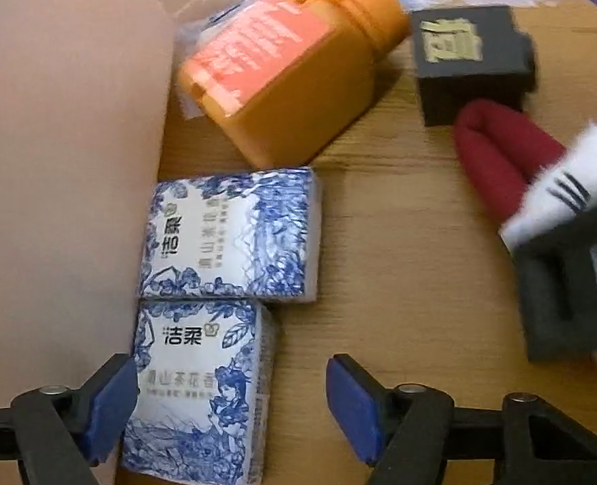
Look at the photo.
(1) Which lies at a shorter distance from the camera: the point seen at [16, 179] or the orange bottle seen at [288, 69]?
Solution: I'd say the point seen at [16, 179].
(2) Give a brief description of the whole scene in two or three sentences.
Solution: Two blue and white floral packs lie near an orange bottle, with a small black box-shaped item and a partly visible dark red, white and black object to the right. A smooth beige surface fills the left side. Black gripper fingers with blue pads reach in from the bottom.
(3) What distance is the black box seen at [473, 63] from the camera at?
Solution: I'd say 16.3 cm.
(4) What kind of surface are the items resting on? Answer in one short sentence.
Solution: They are on a brown wood-grain surface.
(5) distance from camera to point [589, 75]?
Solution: Roughly 18.0 cm.
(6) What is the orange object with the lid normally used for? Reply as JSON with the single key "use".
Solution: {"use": "holding and storing contents such as pills or supplements"}
